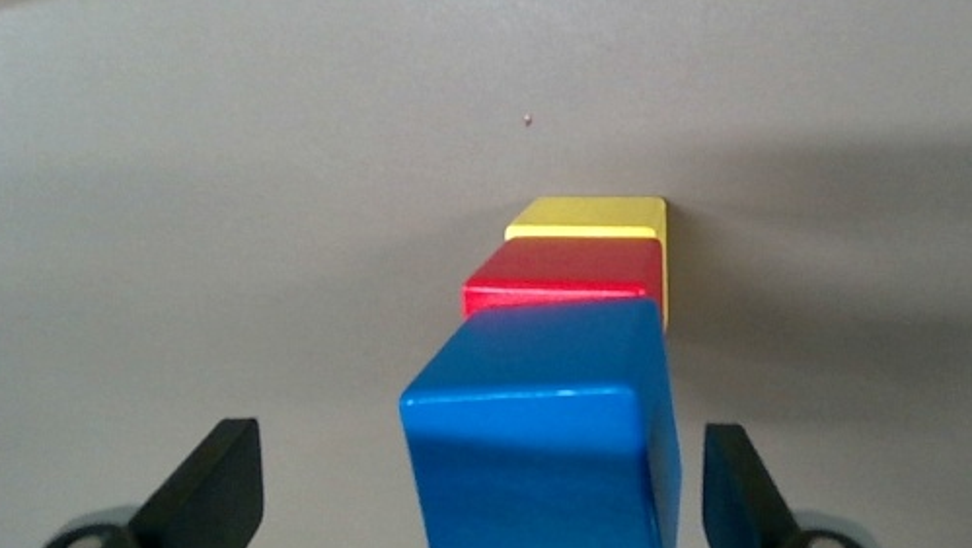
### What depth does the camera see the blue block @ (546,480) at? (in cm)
14.1

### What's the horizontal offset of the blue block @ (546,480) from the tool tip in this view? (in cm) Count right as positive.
1.2

